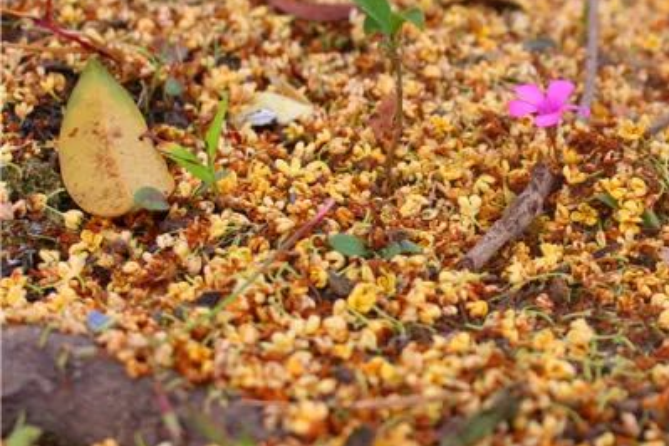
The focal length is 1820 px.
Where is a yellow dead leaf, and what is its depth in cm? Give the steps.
Position in the image: (108, 148)
Edge pixels: (86, 66), (124, 213)
Apparent size = sqrt((124 - 86)**2 + (213 - 66)**2) = 152 px
True size ~ 3.6 cm
Distance from the camera = focal length * true size / apparent size = 1820 * 3.6 / 152 = 43.1 cm
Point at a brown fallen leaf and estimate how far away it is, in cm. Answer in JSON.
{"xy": [307, 7], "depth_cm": 50.2}
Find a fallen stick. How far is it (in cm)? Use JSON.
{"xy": [591, 32], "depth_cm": 50.0}
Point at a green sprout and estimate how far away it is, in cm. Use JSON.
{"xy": [389, 46], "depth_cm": 42.6}
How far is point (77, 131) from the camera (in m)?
0.440
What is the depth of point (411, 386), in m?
0.381
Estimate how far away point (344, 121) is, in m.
0.462
